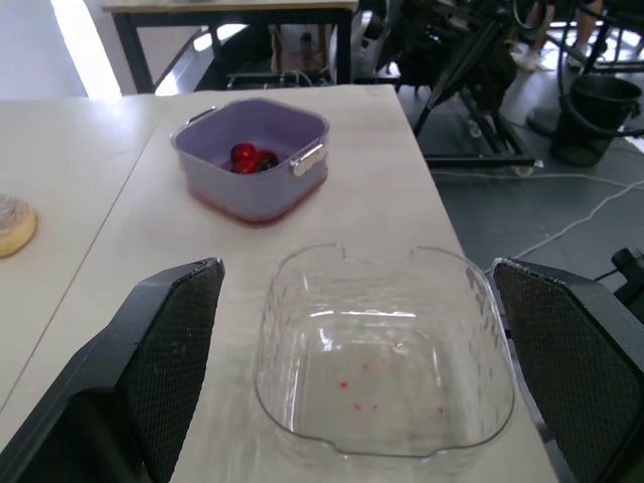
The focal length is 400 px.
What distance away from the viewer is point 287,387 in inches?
11.67

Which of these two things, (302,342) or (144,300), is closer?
(144,300)

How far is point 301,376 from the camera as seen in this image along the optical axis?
0.994 ft

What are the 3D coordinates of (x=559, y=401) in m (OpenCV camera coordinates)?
(0.045, 0.030, 0.074)

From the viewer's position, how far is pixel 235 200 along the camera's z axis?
404 mm

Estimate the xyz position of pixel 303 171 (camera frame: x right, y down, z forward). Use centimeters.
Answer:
(-2.0, -7.5, 42.3)

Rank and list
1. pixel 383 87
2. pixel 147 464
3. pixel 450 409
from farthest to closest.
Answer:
pixel 383 87
pixel 450 409
pixel 147 464

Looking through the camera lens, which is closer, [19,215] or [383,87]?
[19,215]

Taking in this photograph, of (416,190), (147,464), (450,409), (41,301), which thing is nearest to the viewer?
(147,464)

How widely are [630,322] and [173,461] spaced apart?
8.2cm

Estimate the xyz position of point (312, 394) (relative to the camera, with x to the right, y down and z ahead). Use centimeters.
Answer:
(-0.7, 11.3, 29.2)

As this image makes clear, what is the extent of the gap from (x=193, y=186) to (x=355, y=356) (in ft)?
0.855

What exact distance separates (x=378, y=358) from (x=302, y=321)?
71 mm

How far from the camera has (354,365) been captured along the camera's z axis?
0.309 metres

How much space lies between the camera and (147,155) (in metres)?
0.539

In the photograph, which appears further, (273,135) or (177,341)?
(273,135)

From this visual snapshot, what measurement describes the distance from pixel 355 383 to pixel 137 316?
256 millimetres

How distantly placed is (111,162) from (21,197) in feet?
0.364

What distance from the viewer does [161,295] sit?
7.2 centimetres

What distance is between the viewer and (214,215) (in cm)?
44.3

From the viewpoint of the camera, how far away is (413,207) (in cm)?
45.0

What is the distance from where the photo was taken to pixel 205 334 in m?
0.087

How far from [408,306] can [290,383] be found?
0.396ft
